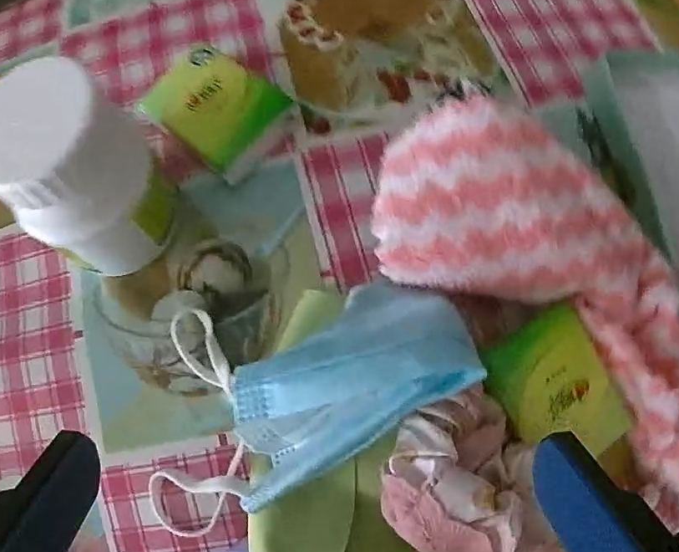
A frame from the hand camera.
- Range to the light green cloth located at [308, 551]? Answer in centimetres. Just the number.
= 15.8
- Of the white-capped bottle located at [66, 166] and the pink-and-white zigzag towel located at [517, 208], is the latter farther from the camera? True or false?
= true
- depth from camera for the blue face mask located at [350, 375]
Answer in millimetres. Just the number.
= 152
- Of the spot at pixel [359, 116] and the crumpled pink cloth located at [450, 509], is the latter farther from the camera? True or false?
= false
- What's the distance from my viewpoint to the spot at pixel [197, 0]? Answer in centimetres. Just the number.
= 26.6
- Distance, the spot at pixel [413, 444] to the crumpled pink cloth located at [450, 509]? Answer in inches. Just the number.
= 1.0
